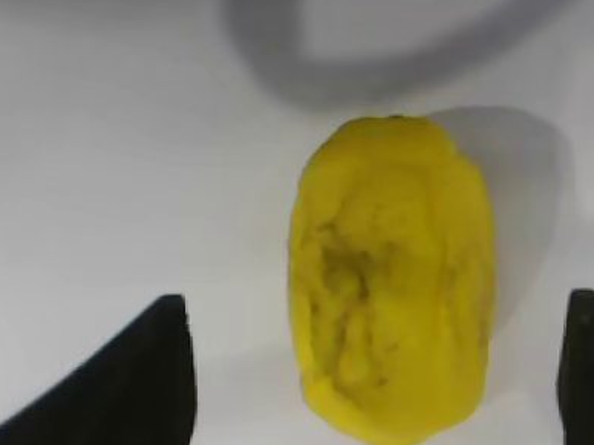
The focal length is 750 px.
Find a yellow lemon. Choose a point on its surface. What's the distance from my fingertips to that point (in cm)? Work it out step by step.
Where the fingertips would meet: at (372, 343), depth ≈ 12.1 cm
Yellow lemon: at (392, 248), depth ≈ 14.5 cm
Ahead = object depth - fingertip depth = 14.5 - 12.1 = 2.4 cm
Right of the fingertips ≈ 0.4 cm
Down from the fingertips ≈ -1.3 cm
Straight-line distance = √(ahead² + right² + down²) = √(2.4² + 0.4² + (-1.3)²) = 2.8 cm
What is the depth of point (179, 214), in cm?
18.8
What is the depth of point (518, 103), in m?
0.186
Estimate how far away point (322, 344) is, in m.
0.150
